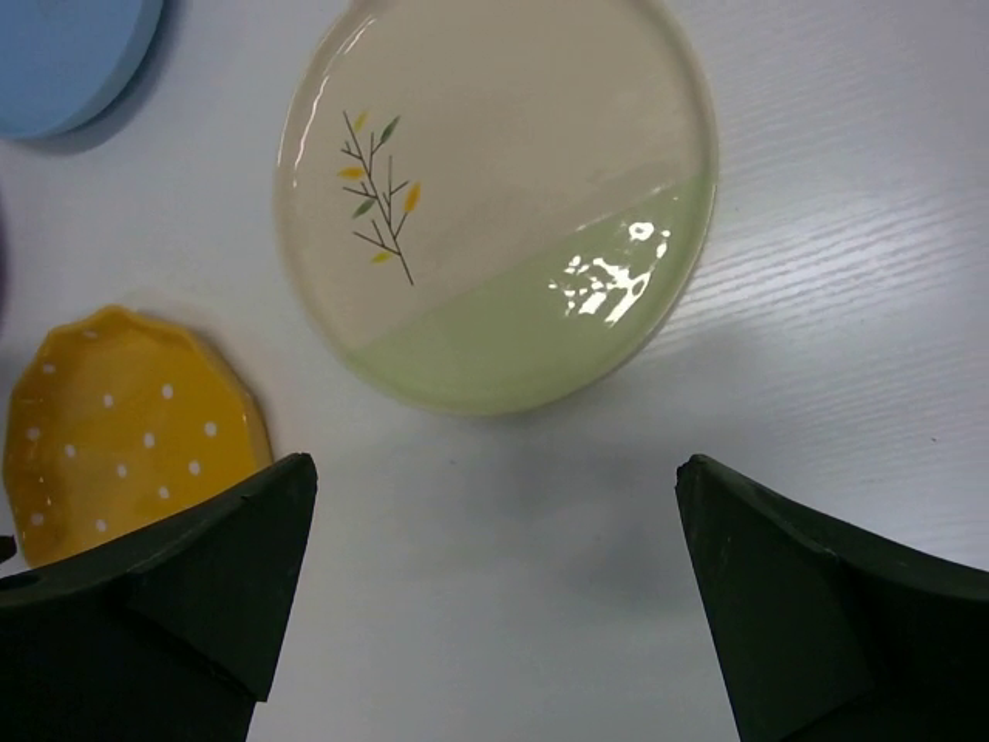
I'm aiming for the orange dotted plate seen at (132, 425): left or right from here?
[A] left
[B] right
A
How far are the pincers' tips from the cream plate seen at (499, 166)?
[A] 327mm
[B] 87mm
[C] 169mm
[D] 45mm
C
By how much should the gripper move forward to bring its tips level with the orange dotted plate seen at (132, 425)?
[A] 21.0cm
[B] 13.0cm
B
